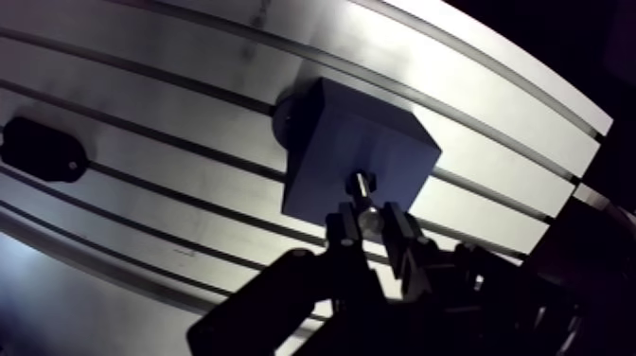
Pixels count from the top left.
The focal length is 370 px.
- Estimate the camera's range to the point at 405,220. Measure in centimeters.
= 15.7
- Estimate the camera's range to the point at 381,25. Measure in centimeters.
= 23.1
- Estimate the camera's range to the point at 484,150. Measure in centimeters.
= 27.5
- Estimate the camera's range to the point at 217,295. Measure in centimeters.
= 36.3
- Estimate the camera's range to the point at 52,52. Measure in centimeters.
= 23.7
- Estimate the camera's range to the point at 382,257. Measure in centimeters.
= 33.6
